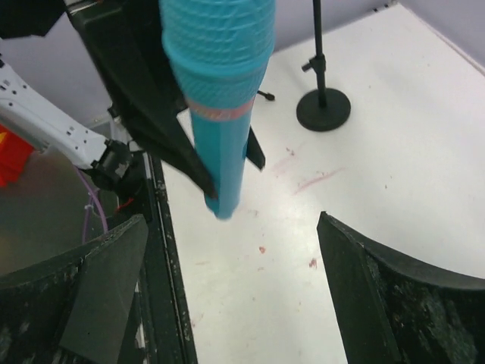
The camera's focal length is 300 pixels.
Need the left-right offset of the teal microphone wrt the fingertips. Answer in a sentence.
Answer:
Laterally, the teal microphone lies away from the gripper tips by 0.3 cm to the left.
